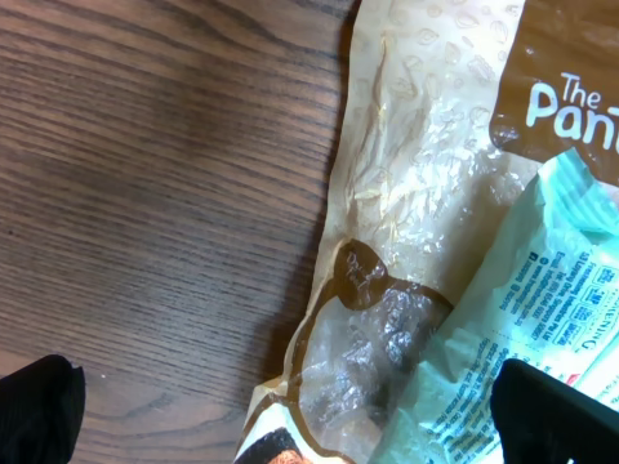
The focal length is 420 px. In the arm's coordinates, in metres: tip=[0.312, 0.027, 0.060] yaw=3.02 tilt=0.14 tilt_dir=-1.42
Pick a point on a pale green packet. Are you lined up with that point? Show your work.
Pale green packet: at (577, 271)
Spot straight below the gripper: (280, 264)
Offset right in the image ≈ 0.067 m
Offset up in the image ≈ 0.026 m
Image right, in the arm's axes = (cos(yaw), sin(yaw)) = (cos(3.02), sin(3.02)) = (-0.993, 0.121)
Image up, in the arm's axes = (-sin(yaw), cos(yaw)) = (-0.121, -0.993)
Move = offset right × image right + offset up × image up = 0.067 × (-0.993, 0.121) + 0.026 × (-0.121, -0.993) = (-0.070, -0.018) m
Goal = tip + move = (0.312, 0.027) + (-0.070, -0.018) = (0.242, 0.009) m
Distance to move = √((-0.070)² + (-0.018)²) = 0.072 m
Lined up (within 0.02 m)? 0.072 ≥ 0.02, so no
